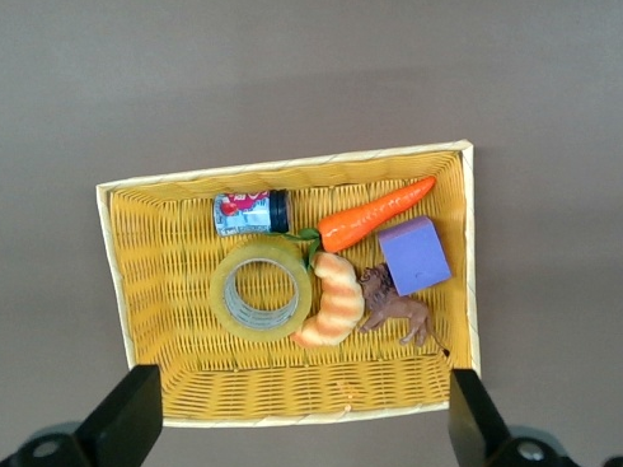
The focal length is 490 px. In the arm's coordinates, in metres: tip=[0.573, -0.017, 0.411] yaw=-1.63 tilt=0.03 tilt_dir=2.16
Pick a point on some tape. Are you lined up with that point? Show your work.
Tape: pixel (226, 290)
Spot straight below the gripper: (338, 204)
Error right in the picture ≈ -0.125 m
Error up in the picture ≈ -0.090 m
Picture right, in the arm's axes = (cos(yaw), sin(yaw)) = (cos(-1.63), sin(-1.63)) = (-0.059, -0.998)
Picture up, in the arm's axes = (-sin(yaw), cos(yaw)) = (0.998, -0.059)
Move = error right · picture right + error up · picture up = -0.125 · (-0.059, -0.998) + (-0.090) · (0.998, -0.059) = (-0.082, 0.130) m
Target = tip + move = (0.573, -0.017) + (-0.082, 0.130) = (0.491, 0.113) m
Length of the move = √((-0.082)² + 0.130²) = 0.154 m
Lined up (within 0.02 m)? 0.154 ≥ 0.02, so no
